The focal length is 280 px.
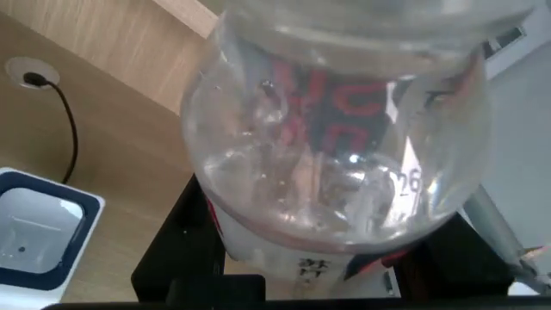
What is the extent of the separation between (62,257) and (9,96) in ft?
0.79

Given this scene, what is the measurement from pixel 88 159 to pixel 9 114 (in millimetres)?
97

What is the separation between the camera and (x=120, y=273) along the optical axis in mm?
323

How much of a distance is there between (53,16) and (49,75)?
0.10 m

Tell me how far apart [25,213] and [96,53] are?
314 mm

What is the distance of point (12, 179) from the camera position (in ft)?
0.78

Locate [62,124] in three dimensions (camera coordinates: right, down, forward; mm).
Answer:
(-285, -39, 368)

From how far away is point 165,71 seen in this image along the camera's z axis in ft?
1.56

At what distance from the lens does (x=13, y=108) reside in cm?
33.9

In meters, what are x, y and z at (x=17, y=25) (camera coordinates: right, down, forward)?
(-0.380, -0.189, 0.405)

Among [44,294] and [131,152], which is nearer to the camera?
[44,294]

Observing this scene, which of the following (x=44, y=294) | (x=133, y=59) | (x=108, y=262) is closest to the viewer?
(x=44, y=294)

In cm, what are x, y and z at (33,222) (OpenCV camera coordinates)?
(-21.3, 6.1, 24.1)

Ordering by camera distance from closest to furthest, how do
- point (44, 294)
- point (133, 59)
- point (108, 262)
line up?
point (44, 294) → point (108, 262) → point (133, 59)

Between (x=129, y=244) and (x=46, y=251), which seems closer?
(x=46, y=251)

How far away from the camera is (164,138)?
0.47 m

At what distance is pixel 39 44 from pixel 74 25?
0.190 feet

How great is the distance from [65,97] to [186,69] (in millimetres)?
181

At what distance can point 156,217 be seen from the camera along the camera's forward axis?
1.275 feet

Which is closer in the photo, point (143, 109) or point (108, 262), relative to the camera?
point (108, 262)

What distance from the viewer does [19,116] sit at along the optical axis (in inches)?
13.31

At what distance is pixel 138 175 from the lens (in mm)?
405

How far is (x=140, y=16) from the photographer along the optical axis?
1.354 feet
